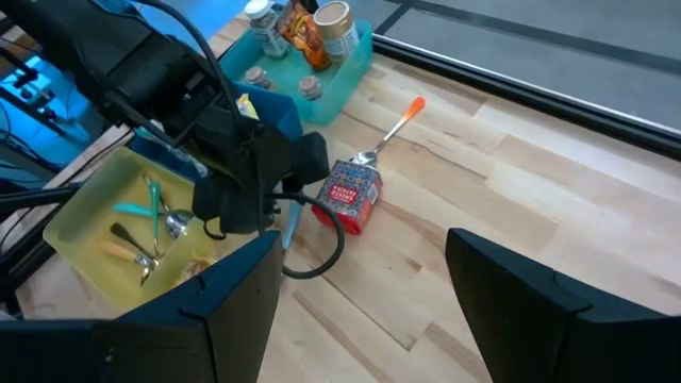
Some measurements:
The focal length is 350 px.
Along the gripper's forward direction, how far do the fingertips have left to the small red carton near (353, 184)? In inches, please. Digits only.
12.9
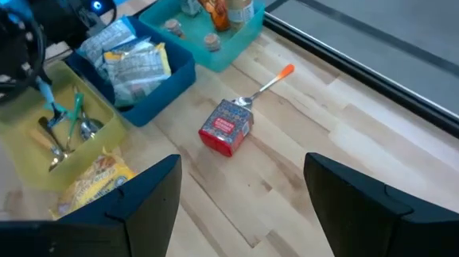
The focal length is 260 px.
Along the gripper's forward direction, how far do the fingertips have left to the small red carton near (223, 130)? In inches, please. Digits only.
12.3
